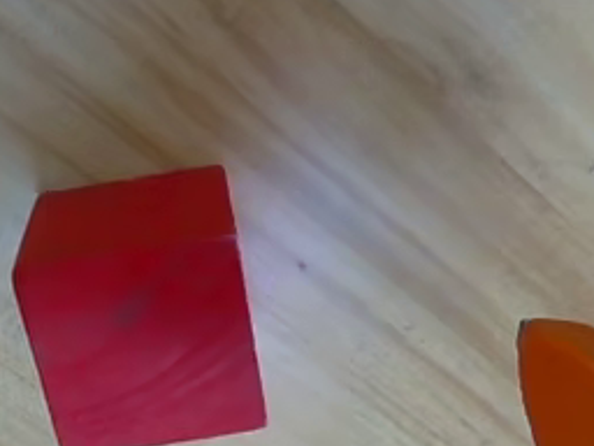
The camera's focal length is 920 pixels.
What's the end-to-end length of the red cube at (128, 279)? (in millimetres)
53 mm.

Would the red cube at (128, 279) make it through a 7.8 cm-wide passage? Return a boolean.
True

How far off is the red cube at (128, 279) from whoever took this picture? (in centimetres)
15.4 cm.

